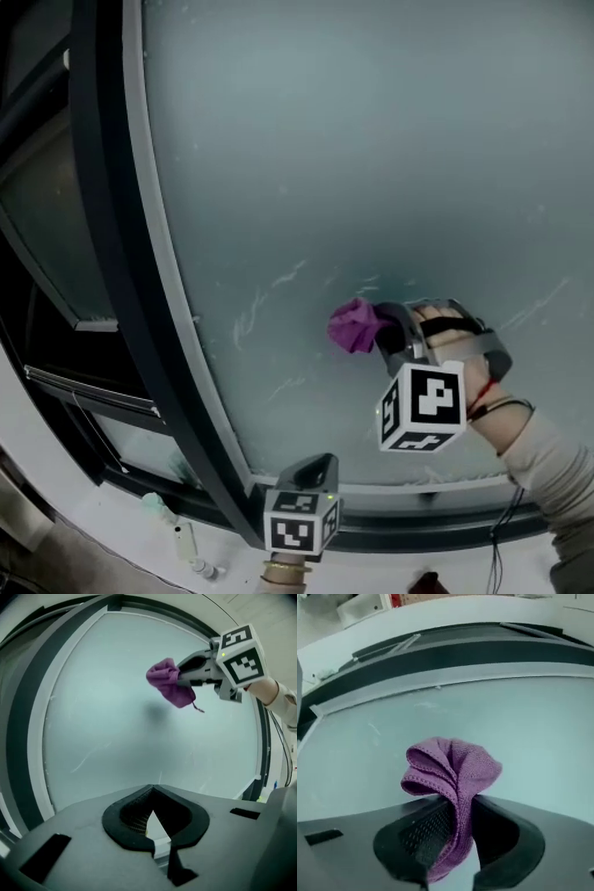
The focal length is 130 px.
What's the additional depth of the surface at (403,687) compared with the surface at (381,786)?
6.9 inches
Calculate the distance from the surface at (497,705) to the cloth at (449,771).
9.1 inches
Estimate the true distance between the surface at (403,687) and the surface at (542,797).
17.3 inches
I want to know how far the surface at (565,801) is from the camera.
5.2 inches
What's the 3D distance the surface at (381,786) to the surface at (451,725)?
6.8 inches
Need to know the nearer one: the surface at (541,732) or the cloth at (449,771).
the cloth at (449,771)
